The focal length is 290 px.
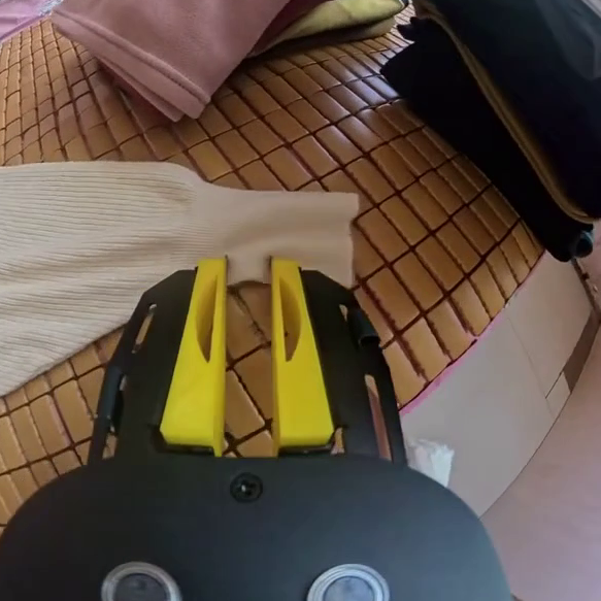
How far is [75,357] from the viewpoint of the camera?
0.506ft

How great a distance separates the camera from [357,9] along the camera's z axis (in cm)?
21.8

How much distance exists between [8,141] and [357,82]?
39.4cm

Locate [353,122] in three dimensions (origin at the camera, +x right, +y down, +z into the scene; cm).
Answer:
(5.3, -15.5, 22.7)

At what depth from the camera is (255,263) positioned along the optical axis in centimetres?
18.3

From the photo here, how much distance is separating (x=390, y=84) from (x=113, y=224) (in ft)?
0.91

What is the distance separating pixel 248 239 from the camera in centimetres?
18.4

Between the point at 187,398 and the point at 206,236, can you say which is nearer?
the point at 187,398

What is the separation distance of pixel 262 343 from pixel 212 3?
0.22 metres

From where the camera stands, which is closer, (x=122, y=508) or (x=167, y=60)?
(x=122, y=508)

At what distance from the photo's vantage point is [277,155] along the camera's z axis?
20.9 cm

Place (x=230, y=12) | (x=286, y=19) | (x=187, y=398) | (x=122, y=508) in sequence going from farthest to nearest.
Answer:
(x=286, y=19) > (x=230, y=12) > (x=187, y=398) > (x=122, y=508)

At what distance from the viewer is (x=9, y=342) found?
0.448 ft

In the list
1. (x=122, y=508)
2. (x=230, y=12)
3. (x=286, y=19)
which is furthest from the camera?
(x=286, y=19)

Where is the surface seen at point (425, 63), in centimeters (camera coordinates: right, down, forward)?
(12.3, -20.2, 19.4)

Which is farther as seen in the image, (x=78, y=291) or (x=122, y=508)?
(x=78, y=291)

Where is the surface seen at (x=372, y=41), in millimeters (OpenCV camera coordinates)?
(110, -319, 273)

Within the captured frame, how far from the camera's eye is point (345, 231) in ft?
0.65

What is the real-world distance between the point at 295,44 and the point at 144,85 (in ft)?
0.65

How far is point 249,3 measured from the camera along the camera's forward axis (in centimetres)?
12.4

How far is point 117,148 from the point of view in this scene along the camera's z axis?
7.53 inches

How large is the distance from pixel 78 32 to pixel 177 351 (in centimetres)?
26.2

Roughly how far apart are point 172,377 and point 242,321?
11.0 cm
